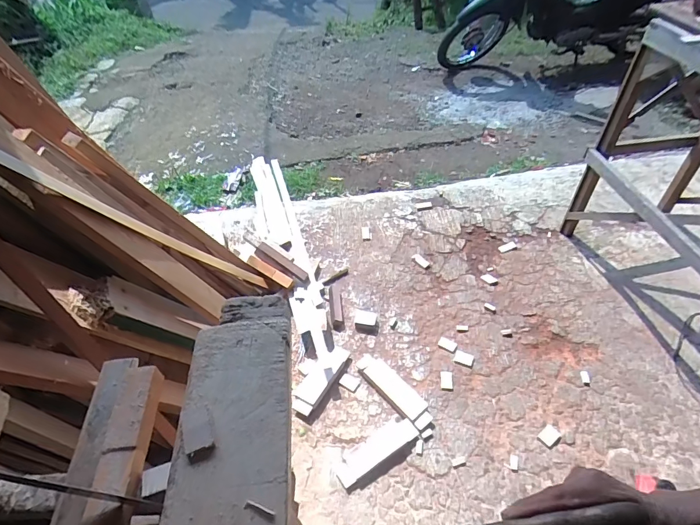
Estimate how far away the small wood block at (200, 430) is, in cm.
50.4
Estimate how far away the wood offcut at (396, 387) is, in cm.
127.3
